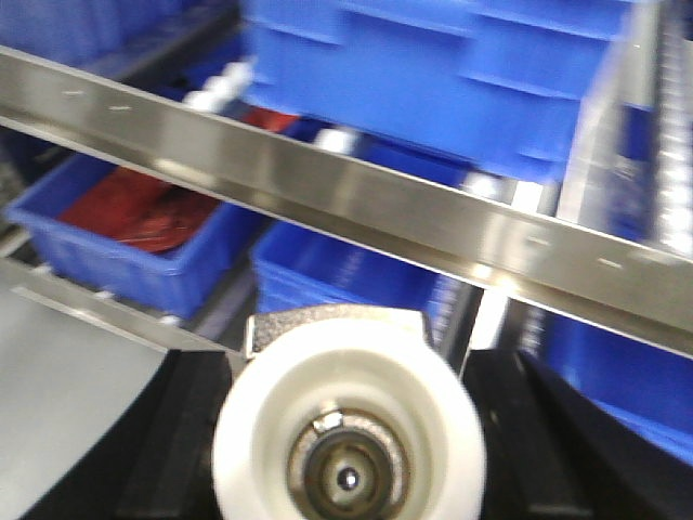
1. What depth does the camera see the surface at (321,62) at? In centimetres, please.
It's roughly 47.1 cm from the lens.
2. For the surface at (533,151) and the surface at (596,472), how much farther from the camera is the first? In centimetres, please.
I'd say 36.8 cm.
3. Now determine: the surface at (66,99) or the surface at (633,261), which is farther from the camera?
The surface at (66,99) is deeper.
